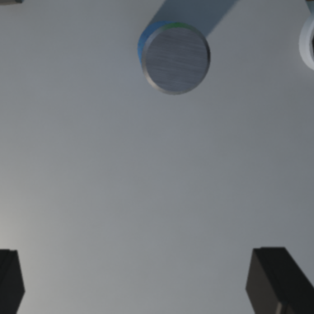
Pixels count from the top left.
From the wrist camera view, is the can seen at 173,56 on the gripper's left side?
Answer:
no
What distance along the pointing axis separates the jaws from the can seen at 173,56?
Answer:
around 24.2 centimetres
